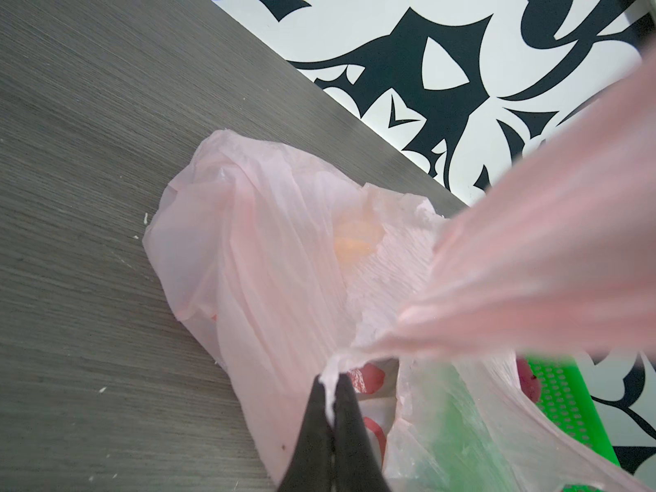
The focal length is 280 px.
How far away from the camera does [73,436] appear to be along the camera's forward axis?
0.516ft

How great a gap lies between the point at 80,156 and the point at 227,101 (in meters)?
0.184

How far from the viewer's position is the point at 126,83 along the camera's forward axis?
26.9cm

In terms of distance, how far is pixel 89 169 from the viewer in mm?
217

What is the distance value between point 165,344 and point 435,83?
59.8cm

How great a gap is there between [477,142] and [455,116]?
0.096 meters

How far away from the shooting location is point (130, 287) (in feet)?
0.665

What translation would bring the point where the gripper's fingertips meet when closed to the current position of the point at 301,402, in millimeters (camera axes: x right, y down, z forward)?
(-10, 15, 24)

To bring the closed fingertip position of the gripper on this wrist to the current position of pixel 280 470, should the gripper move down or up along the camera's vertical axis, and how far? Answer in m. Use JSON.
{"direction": "down", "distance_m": 0.049}

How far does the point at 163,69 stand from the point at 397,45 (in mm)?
388

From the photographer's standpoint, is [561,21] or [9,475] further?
[561,21]

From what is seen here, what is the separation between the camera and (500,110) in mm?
584

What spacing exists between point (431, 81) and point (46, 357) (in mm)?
637

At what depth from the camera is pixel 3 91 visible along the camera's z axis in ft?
0.663

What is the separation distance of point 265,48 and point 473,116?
1.464ft

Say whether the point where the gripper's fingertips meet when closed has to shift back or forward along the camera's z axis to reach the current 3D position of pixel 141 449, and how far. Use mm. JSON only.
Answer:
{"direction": "forward", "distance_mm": 76}

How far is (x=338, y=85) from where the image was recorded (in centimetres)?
53.1

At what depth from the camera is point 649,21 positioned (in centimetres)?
46.3

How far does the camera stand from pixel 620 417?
2.091ft

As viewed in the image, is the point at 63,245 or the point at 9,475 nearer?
the point at 9,475

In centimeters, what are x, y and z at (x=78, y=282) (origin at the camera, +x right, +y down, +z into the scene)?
(-17.0, 2.3, 18.5)

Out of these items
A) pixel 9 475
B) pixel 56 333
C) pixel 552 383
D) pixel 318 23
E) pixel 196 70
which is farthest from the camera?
pixel 318 23

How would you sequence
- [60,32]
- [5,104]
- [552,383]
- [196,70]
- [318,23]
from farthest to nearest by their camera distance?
[318,23]
[552,383]
[196,70]
[60,32]
[5,104]

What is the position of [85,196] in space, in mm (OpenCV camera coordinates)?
(-187, -36, 208)

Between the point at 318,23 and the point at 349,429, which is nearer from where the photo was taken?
the point at 349,429

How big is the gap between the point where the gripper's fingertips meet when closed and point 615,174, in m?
0.111

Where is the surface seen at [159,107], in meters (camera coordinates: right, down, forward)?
(-0.176, -0.135, 0.281)
